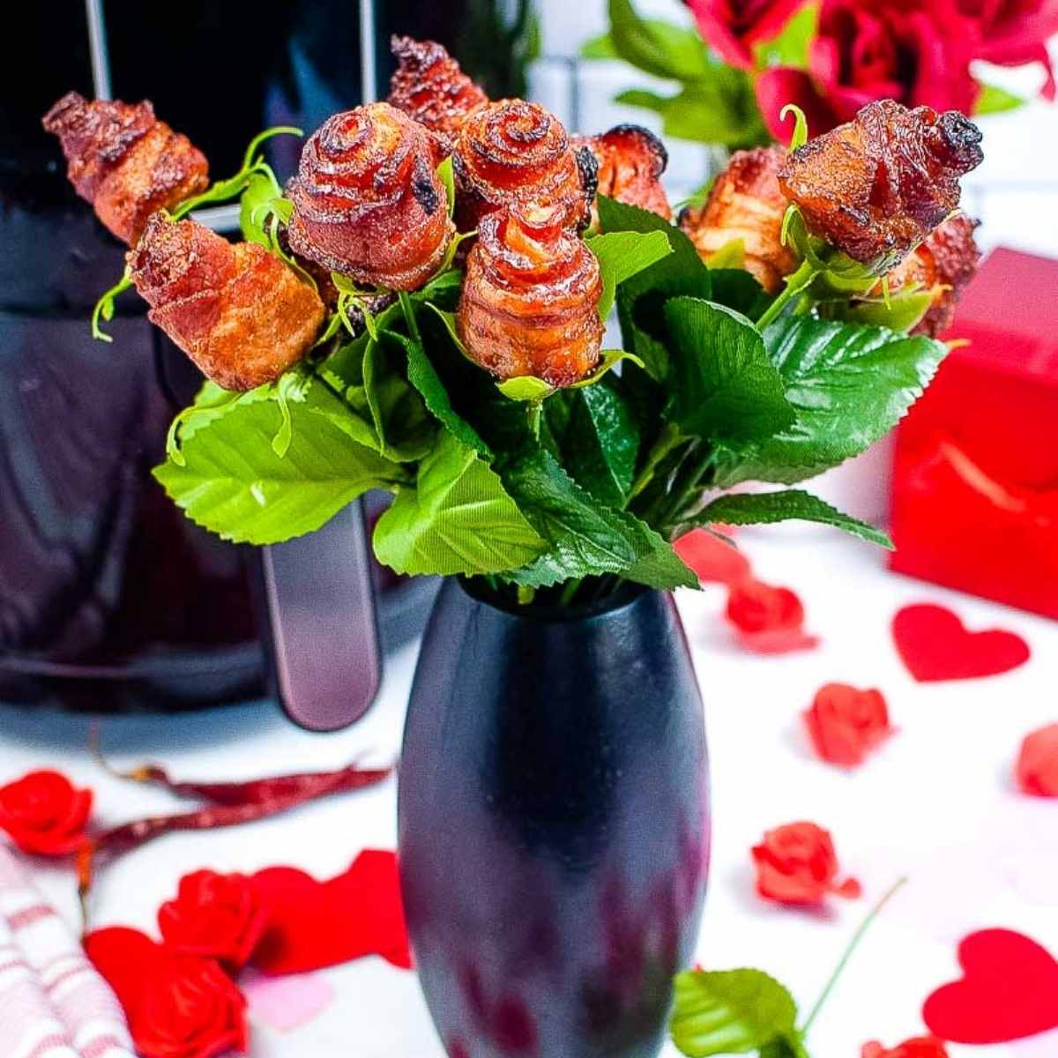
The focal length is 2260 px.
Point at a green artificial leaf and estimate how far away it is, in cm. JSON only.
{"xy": [266, 478], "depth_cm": 62.4}
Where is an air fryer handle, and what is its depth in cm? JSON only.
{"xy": [323, 623], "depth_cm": 75.2}
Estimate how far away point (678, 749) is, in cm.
68.1
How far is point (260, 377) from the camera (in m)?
0.603
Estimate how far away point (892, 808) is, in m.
0.882
